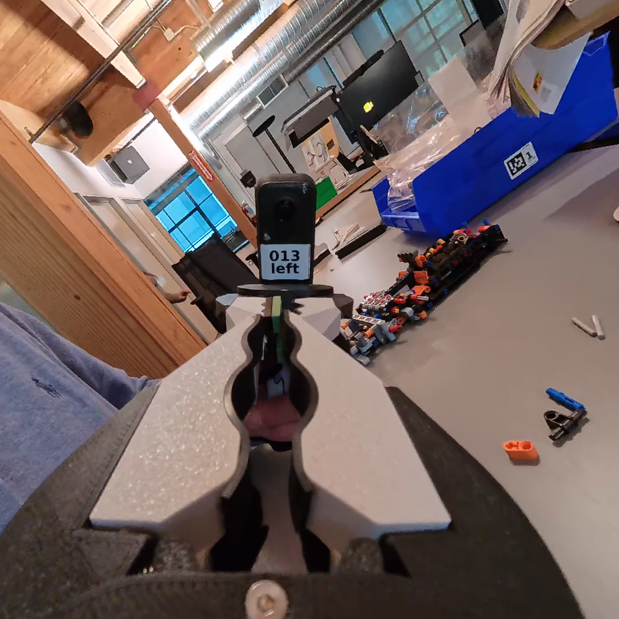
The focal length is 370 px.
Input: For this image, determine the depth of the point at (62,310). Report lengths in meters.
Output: 0.707 meters.
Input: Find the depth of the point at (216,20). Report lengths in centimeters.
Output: 419.0 centimeters.
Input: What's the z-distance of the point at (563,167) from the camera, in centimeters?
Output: 54.8 centimeters.
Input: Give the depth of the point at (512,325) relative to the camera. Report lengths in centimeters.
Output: 32.8 centimeters.
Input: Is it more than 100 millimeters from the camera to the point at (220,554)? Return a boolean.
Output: True
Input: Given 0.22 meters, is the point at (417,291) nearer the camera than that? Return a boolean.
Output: False
